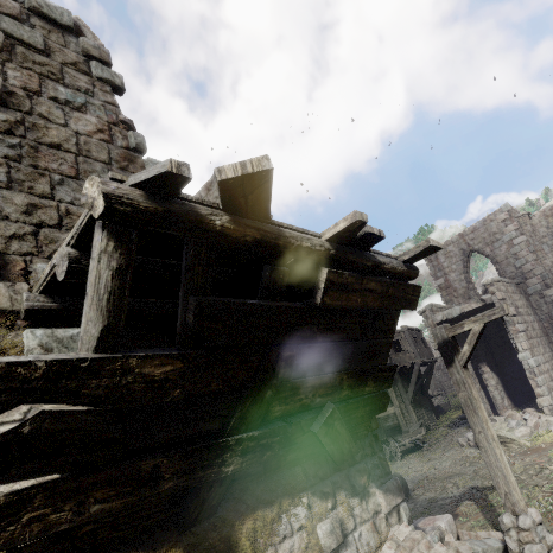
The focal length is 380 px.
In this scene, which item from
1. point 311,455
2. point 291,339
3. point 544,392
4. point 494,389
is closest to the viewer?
point 291,339

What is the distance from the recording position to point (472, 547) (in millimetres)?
6549

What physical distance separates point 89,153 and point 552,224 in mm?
23230

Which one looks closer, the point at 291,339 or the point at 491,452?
the point at 291,339

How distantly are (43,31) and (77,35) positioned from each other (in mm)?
594

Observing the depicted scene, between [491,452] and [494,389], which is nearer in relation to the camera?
[491,452]

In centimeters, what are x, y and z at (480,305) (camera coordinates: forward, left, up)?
(1794, -1009, -147)

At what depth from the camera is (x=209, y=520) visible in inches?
161

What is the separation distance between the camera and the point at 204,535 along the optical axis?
3977 millimetres

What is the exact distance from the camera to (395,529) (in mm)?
5766

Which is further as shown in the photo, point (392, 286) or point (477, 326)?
point (477, 326)

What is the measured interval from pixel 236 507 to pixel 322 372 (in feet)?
6.46

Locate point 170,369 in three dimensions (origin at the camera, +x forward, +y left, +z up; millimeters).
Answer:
(3470, 948, -857)

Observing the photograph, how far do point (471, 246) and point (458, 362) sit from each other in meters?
18.6

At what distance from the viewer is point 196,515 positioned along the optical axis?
13.0ft

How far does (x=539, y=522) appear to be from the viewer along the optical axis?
5.91 m

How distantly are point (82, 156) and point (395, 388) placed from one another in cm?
2797

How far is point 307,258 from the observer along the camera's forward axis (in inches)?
175

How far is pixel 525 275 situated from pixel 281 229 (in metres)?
21.8

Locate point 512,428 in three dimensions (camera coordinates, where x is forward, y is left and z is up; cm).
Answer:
(1455, -979, -634)

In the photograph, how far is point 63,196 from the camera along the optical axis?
16.3 feet

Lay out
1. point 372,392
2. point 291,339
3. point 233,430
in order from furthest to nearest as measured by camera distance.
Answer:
1. point 372,392
2. point 291,339
3. point 233,430

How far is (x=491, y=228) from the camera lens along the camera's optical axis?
73.2ft
